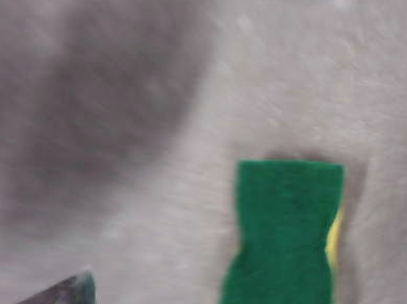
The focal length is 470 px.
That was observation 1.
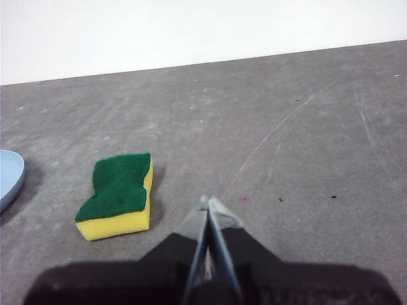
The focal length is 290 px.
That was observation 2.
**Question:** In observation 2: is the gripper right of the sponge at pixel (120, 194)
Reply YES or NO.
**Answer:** YES

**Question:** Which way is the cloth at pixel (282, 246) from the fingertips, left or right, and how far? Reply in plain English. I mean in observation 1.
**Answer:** Around 0.014 meters to the right.

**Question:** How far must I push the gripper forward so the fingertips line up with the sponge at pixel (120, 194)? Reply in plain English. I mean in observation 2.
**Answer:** 0.142 meters along the approach axis.

